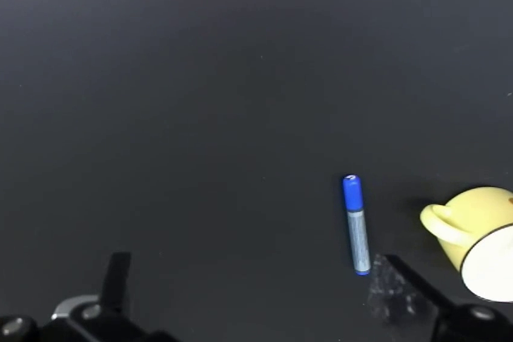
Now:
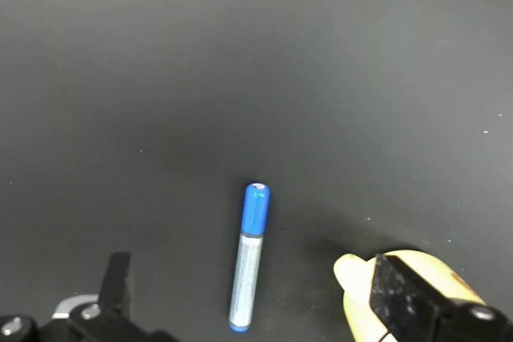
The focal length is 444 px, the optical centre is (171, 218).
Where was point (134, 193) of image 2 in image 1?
[265, 204]
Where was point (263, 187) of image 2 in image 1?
[354, 177]
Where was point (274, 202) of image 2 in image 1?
[364, 184]
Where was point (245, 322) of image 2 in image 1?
[366, 268]
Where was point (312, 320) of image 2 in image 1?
[417, 253]
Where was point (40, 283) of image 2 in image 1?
[216, 277]
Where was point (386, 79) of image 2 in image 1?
[422, 83]
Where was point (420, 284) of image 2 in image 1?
on the gripper
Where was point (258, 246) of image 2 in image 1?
[361, 216]
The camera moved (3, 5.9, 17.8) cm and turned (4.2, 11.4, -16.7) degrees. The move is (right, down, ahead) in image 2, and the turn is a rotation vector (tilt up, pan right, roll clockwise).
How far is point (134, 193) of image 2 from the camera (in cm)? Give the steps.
In image 1: (265, 204)
Lens distortion: small
With the camera's turn undone = (265, 204) rotated by (-4.2, -11.4, 16.7) degrees = (172, 251)
Shift in y = 251 - 193 = 58 px
Pixels from centre = 251 - 218 = 33 px
Depth = (focal length * move down - pixels from centre * move ahead) / shift = (444 * 5.9 - 33 * 17.8) / 58 = (2619.6 - 587.4) / 58 = 2032.2 / 58 = 35.0 cm
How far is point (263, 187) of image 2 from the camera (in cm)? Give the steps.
In image 1: (354, 177)
Lens distortion: small
With the camera's turn undone = (354, 177) rotated by (-4.2, -11.4, 16.7) degrees = (258, 249)
Shift in y = 249 - 187 = 62 px
Pixels from centre = 249 - 218 = 31 px
Depth = (focal length * move down - pixels from centre * move ahead) / shift = (444 * 5.9 - 31 * 17.8) / 62 = (2619.6 - 551.8) / 62 = 2067.8 / 62 = 33.4 cm
